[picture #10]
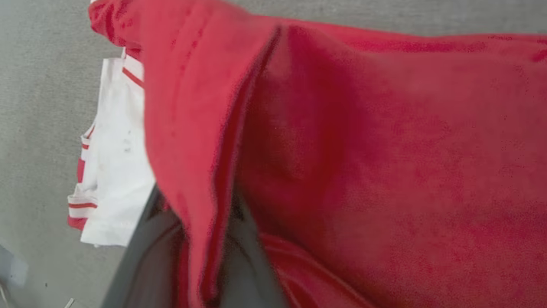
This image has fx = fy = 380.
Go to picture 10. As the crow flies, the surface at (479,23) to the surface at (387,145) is 7 cm.
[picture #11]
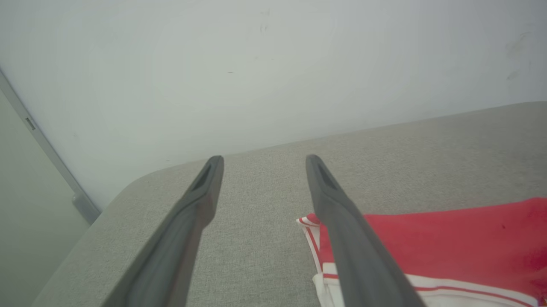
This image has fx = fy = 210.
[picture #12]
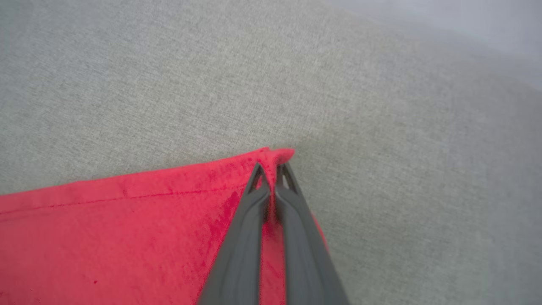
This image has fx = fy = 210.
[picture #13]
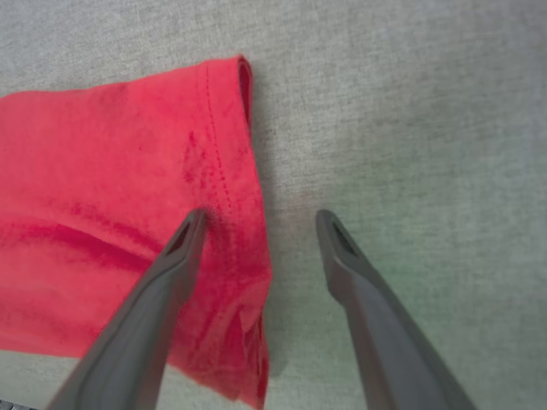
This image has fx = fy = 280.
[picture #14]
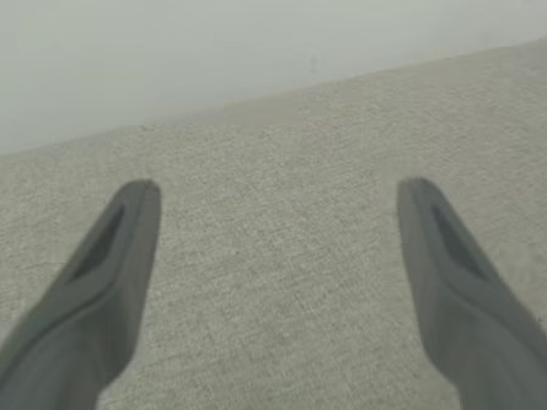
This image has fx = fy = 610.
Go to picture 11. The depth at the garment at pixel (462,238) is 21 cm.
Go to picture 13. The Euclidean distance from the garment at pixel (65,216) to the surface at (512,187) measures 18 cm.
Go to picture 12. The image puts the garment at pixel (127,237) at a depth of 14 cm.
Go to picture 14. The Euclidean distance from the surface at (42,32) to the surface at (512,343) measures 46 cm.
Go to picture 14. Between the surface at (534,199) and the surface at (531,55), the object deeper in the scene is the surface at (531,55).
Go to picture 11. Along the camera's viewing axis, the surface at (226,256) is 25 cm out.
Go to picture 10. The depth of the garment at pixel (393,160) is 14 cm.
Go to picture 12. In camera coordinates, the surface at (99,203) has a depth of 15 cm.
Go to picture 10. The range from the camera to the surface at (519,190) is 13 cm.
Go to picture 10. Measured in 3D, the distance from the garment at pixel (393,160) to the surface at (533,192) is 4 cm.
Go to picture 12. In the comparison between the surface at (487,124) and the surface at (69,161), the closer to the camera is the surface at (69,161).
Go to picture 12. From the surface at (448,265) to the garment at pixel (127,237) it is 24 cm.
